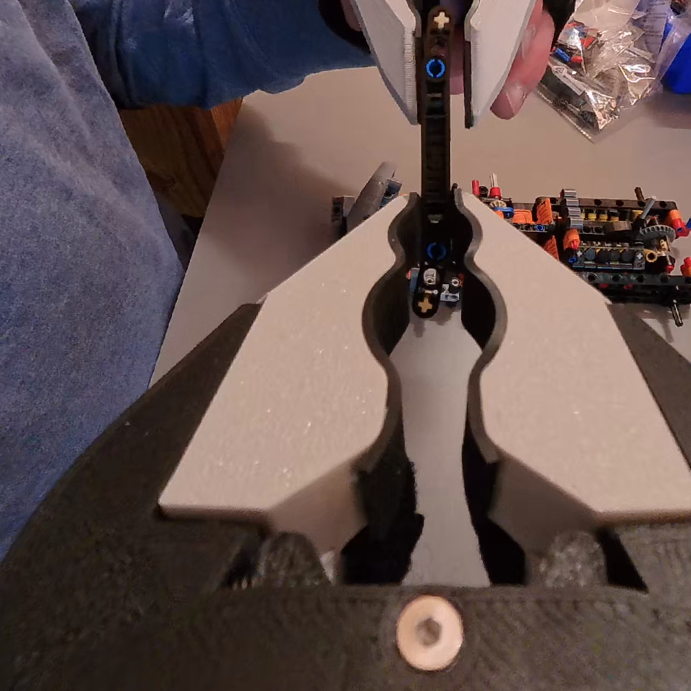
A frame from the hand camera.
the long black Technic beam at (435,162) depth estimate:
6 in.
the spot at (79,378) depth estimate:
12 in.
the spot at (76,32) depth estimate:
12 in.
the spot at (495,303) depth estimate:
4 in.
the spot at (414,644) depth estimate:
2 in.
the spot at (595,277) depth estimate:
13 in.
